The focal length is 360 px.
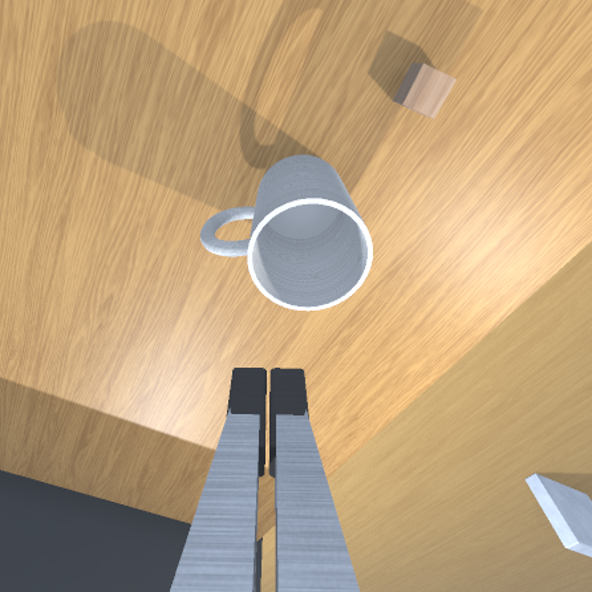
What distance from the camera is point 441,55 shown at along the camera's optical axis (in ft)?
0.848

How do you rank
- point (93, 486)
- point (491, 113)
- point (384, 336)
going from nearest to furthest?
1. point (491, 113)
2. point (384, 336)
3. point (93, 486)

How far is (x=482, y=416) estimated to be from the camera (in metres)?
1.499

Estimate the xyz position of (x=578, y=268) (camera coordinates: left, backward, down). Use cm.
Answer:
(-82.7, -114.9, -8.0)

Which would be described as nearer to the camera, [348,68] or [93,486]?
[348,68]

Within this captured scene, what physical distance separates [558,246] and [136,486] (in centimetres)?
61.0

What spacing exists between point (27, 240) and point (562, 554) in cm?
291.3

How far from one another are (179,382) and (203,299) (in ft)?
0.410

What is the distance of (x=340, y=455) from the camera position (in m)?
0.502

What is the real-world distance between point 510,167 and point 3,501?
72.2cm

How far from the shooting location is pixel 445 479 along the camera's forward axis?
1735 mm

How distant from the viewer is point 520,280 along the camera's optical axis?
1.184 feet

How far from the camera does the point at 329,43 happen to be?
0.250m

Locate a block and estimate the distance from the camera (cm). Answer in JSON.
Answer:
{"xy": [424, 89], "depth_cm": 24.7}

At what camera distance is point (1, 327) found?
1.200 feet

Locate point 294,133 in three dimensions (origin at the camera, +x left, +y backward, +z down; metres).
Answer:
(0.003, -0.280, -0.125)

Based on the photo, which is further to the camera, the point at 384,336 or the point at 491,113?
the point at 384,336

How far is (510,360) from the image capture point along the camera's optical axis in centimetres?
134.1

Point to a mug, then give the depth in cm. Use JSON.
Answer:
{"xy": [300, 238], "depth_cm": 32.2}
